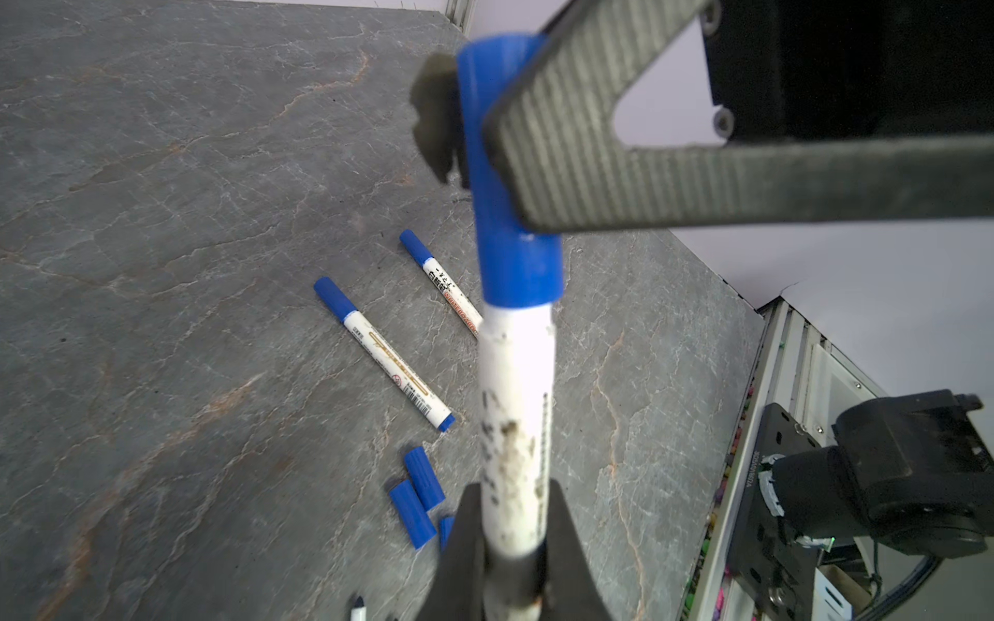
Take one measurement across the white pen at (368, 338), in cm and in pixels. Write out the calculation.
Physical size ≈ 13.7 cm
Opposite edges: (316, 281), (449, 426)
Size in the image = √((449 − 316)² + (426 − 281)²) = 197 px
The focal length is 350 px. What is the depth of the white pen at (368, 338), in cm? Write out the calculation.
Depth = focal length × physical size / size in the image = 350 × 13.7 / 197 = 24.3 cm
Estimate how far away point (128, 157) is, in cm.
26.0
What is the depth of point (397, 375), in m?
0.241
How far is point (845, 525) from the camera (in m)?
0.268
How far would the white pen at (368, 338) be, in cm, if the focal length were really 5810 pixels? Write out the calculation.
Depth = focal length × physical size / size in the image = 5810 × 13.7 / 197 = 404.0 cm
